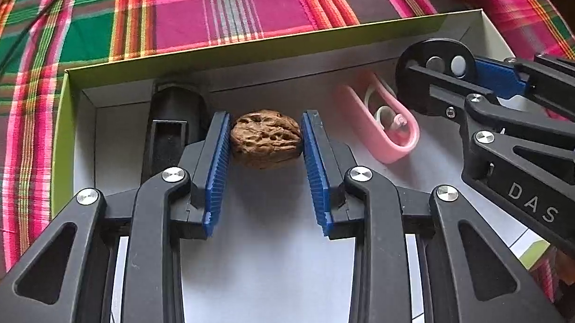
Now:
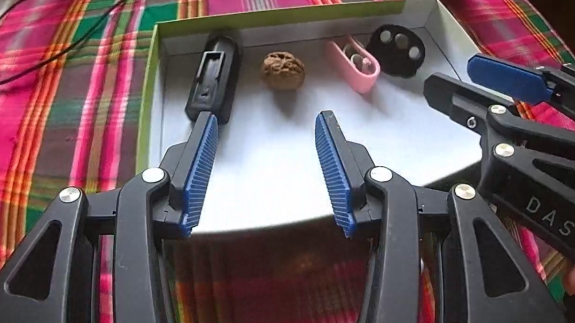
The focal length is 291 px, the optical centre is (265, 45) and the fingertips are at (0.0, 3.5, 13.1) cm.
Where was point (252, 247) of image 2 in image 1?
out of view
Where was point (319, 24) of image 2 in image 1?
[324, 55]
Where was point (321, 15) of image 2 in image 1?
[325, 42]
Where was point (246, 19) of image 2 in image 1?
[213, 55]
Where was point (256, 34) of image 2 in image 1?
[230, 74]
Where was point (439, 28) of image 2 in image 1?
[479, 44]
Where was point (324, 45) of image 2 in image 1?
[335, 89]
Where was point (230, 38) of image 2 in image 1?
[190, 89]
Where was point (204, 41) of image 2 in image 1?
[149, 91]
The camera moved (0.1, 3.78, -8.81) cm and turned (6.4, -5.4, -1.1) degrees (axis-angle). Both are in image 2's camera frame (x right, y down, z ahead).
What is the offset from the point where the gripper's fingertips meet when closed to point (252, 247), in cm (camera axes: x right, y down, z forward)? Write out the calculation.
Match in image 1: out of view, so can't triangulate
Depth by eye ≈ 12.9 cm
Right of the camera ≈ -0.7 cm
Down from the camera ≈ 10.9 cm
Offset = (right, down, depth) − fingertips = (-0.7, 10.9, 12.9) − (0.0, 3.5, 13.1) = (-0.7, 7.4, -0.2) cm
Between the fingers? no
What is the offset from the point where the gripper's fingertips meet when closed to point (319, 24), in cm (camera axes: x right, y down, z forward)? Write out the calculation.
Match in image 1: (324, 55)
Lens distortion: small
Without the rotation = (324, 55) rotated by (-6.4, 5.4, 1.1) degrees = (353, 90)
Disparity in y = 90 − 24 = 66 px
Pixels from centre = 90 − 45 = 45 px
Depth = (focal length × move down − pixels from centre × move ahead) ÷ disparity = (291 × 3.78 − 45 × (-8.81)) ÷ 66 = (1099.98 − (-396.45)) ÷ 66 = 1496.43 ÷ 66 = 22.7 cm
Right of the camera = (x − centre x) × depth ÷ focal length = (319 − 265) × 22.7 ÷ 291 = 4.2 cm
Down from the camera = (y − centre y) × depth ÷ focal length = (24 − 45) × 22.7 ÷ 291 = -1.6 cm
Offset = (right, down, depth) − fingertips = (4.2, -1.6, 22.7) − (0.0, 3.5, 13.1) = (4.2, -5.1, 9.6) cm
Between the fingers? no
